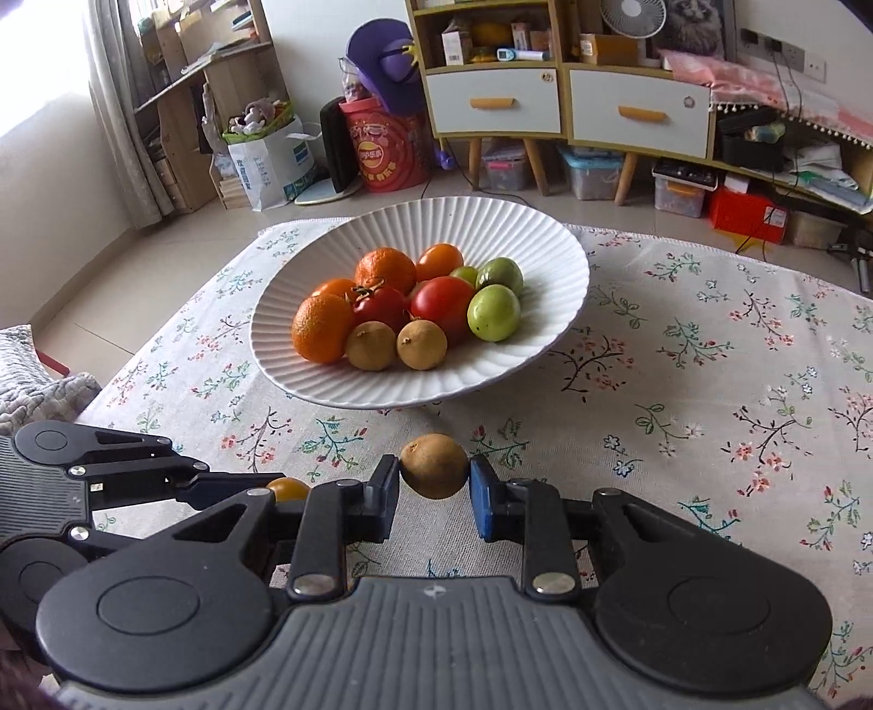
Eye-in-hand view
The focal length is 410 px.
<question>If you cut out the small orange fruit @ (322, 324) and the green fruit @ (495, 309) and pasted them in a row reversing their left-to-right order, which would be leftmost, the green fruit @ (495, 309) or the small orange fruit @ (322, 324)?</question>
<answer>the green fruit</answer>
<question>Would sliding the small orange fruit @ (322, 324) a little leftward in the image bring it nearer to the green fruit @ (495, 309)?</question>
<answer>no</answer>
